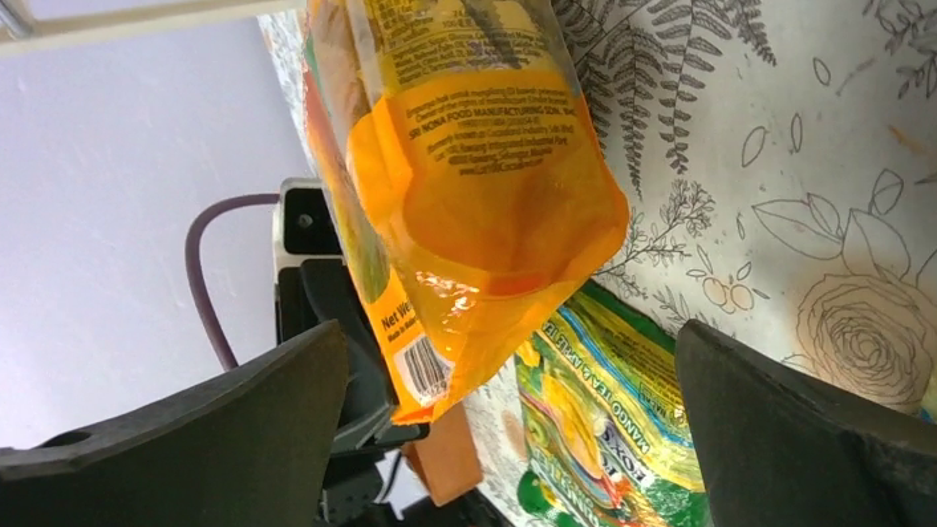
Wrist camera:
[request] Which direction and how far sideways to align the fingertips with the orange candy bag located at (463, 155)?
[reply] Left 1.2 centimetres
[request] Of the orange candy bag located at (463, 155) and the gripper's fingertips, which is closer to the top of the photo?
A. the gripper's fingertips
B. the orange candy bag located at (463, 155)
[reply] B
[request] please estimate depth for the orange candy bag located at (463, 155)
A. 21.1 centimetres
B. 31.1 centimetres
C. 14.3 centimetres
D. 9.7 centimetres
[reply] C
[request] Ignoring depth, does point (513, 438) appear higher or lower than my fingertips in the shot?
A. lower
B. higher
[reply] A
